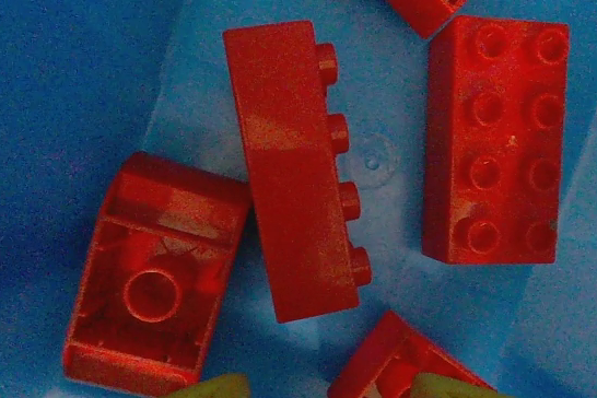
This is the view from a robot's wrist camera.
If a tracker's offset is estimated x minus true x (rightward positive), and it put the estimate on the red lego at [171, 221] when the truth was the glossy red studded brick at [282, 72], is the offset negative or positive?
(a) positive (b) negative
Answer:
b
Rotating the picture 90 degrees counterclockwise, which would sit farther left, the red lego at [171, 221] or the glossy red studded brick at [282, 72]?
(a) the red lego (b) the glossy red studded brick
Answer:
b
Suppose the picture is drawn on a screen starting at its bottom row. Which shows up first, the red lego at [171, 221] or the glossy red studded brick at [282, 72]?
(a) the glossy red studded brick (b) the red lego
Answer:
b
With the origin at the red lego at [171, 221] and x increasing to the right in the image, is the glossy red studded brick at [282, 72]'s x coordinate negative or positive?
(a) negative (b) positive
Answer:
b
